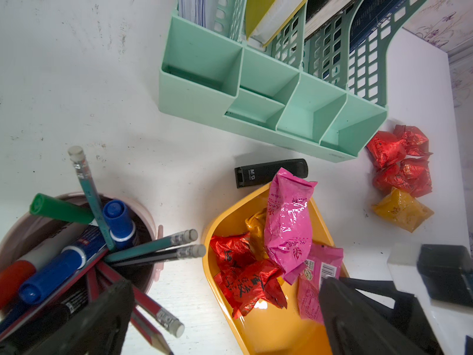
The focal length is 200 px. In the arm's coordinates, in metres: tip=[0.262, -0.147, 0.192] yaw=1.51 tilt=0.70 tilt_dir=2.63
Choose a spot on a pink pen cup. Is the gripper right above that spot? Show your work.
Pink pen cup: pixel (11, 234)
Where the gripper would land: (180, 236)
Gap right in the picture ~ -0.119 m
Gap up in the picture ~ 0.020 m
Picture right, in the arm's axes = (cos(yaw), sin(yaw)) = (cos(1.51), sin(1.51)) = (0.061, 0.998)
Picture up, in the arm's axes = (-sin(yaw), cos(yaw)) = (-0.998, 0.061)
Move = gap right * picture right + gap up * picture up = -0.119 * (0.061, 0.998) + 0.020 * (-0.998, 0.061) = (-0.027, -0.118) m
Target = tip + move = (0.262, -0.147) + (-0.027, -0.118) = (0.235, -0.265) m
Length of the move = sqrt((-0.027)**2 + (-0.118)**2) = 0.121 m
Lined up (within 0.02 m)? 0.121 >= 0.02, so no
